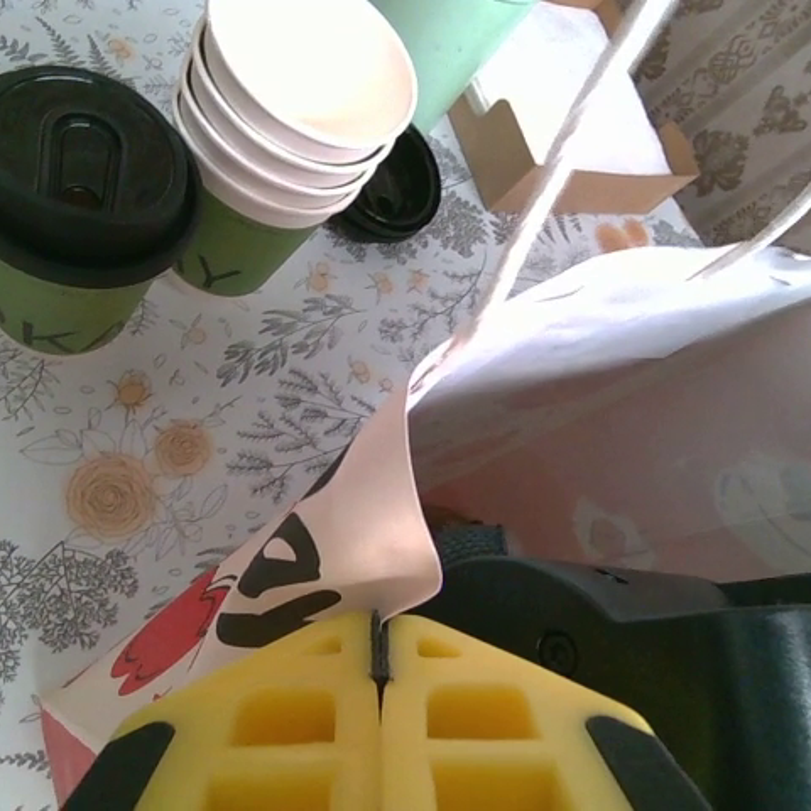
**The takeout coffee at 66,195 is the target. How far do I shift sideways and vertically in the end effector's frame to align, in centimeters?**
Shift 10.5 centimeters left and 3.9 centimeters up.

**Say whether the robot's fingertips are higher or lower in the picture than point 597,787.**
In the picture, the robot's fingertips appear higher than point 597,787.

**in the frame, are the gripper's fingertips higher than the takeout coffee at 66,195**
No.

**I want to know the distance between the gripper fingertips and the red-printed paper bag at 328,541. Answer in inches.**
I estimate 0.9 inches.

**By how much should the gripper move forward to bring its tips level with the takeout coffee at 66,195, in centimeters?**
Roughly 16.3 centimeters ahead of the tips.

